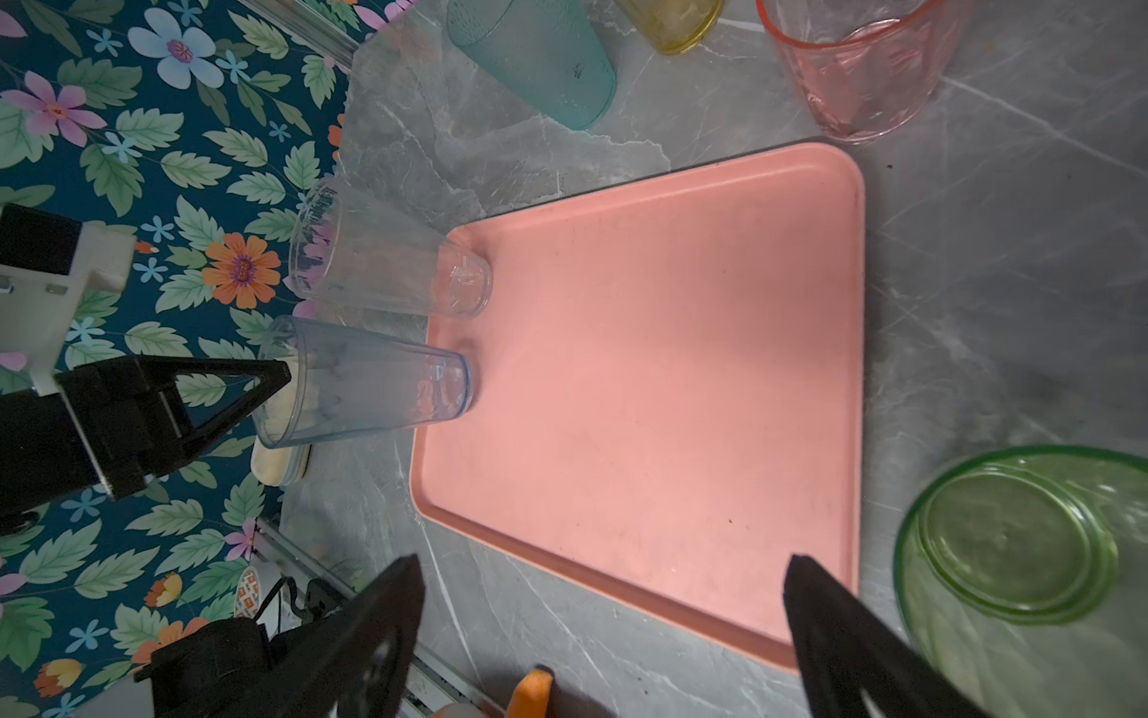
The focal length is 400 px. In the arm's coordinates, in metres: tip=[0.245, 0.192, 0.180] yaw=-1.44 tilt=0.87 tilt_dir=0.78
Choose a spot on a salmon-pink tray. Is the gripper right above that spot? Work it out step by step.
Salmon-pink tray: pixel (647, 457)
Where the gripper would land: (765, 497)
Error right in the image ≈ -0.073 m
Error up in the image ≈ 0.018 m
Image right, in the arm's axes = (cos(yaw), sin(yaw)) = (cos(-1.44), sin(-1.44)) = (0.130, -0.991)
Image up, in the arm's axes = (-sin(yaw), cos(yaw)) = (0.991, 0.130)
Move = error right × image right + error up × image up = -0.073 × (0.130, -0.991) + 0.018 × (0.991, 0.130) = (0.008, 0.075) m
Target = tip + move = (0.245, 0.192) + (0.008, 0.075) = (0.253, 0.267) m
Length of the move = √(0.008² + 0.075²) = 0.075 m
Lined up (within 0.02 m)? 0.075 ≥ 0.02, so no
